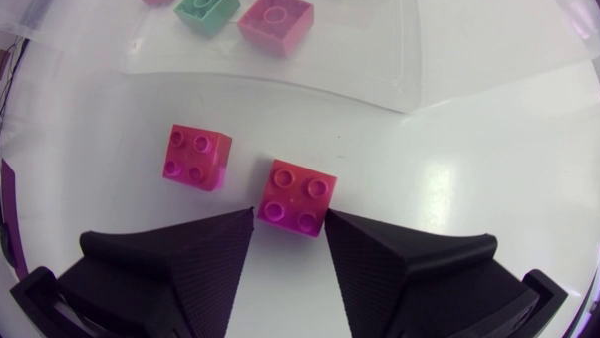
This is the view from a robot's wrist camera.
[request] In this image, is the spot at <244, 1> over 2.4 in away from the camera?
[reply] Yes.
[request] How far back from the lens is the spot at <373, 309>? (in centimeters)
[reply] About 6.7 cm.
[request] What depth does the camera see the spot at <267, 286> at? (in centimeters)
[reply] About 12.6 cm.
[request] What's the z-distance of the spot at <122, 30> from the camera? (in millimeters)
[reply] About 137 mm.
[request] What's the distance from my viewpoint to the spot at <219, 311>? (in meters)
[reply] About 0.078 m.
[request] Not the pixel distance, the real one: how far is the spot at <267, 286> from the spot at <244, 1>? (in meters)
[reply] About 0.195 m.
